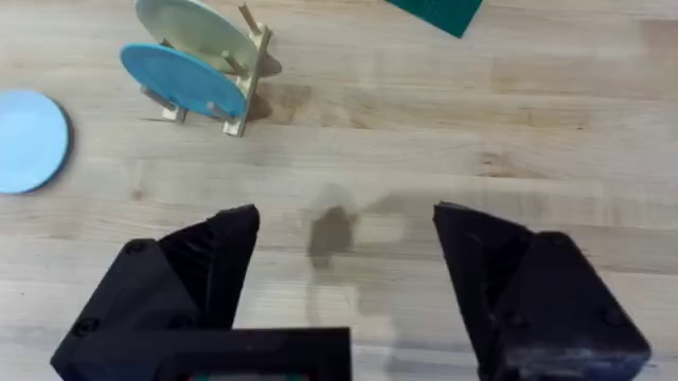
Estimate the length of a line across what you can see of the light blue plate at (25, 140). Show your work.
Physical size ≈ 10.9 cm
Edge pixels: (36, 92), (36, 189)
Size in pixels = 189 - 92 = 97 px
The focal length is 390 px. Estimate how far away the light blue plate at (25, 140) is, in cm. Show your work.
Distance from the camera = focal length × physical size / size in pixels = 390 × 10.9 / 97 = 43.8 cm
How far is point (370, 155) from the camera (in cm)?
41.5
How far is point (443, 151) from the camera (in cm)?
41.2
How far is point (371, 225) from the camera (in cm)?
40.6
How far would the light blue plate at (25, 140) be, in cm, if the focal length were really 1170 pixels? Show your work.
Distance from the camera = focal length × physical size / size in pixels = 1170 × 10.9 / 97 = 131.5 cm
